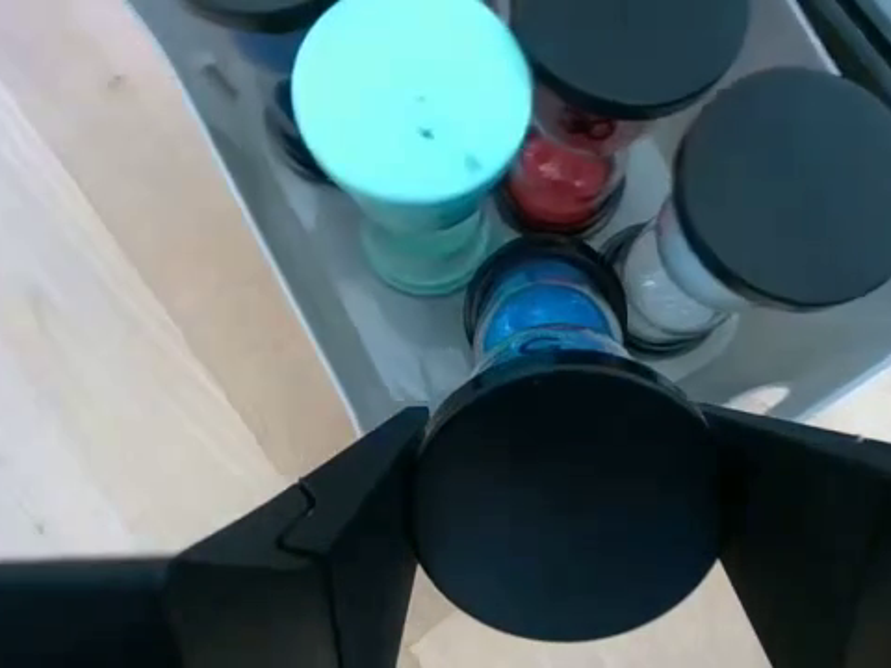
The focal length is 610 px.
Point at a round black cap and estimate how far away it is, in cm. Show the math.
Pixel: (630, 56)
Opposite edges: (529, 60), (732, 60)
Apparent span = 732 - 529 = 203 px
Real span ≈ 3.9 cm
Depth = focal length · real span / apparent span = 610 · 3.9 / 203 = 11.7 cm
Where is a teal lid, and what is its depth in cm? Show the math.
Pixel: (411, 71)
Opposite edges: (294, 102), (529, 102)
Apparent span = 529 - 294 = 235 px
Real span ≈ 4.4 cm
Depth = focal length · real span / apparent span = 610 · 4.4 / 235 = 11.4 cm
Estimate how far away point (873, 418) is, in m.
0.214
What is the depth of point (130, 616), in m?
0.035
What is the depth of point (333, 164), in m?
0.110
